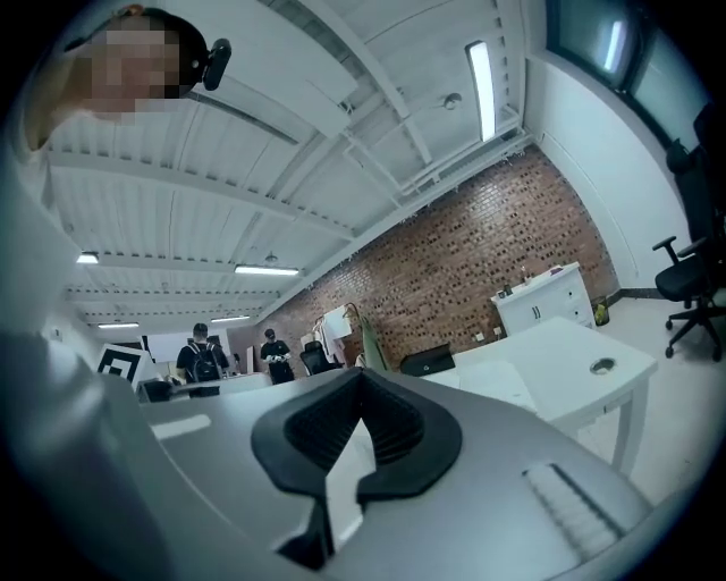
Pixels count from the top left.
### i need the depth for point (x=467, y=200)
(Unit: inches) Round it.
81 inches.

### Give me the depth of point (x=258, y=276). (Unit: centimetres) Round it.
Close to 354 centimetres.

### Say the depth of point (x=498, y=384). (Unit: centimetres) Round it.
Roughly 33 centimetres from the viewpoint.

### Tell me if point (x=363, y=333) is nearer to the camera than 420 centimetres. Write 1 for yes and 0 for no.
1

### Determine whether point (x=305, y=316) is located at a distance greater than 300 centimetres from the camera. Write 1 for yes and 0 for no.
1

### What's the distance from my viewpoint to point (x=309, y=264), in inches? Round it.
The depth is 154 inches.

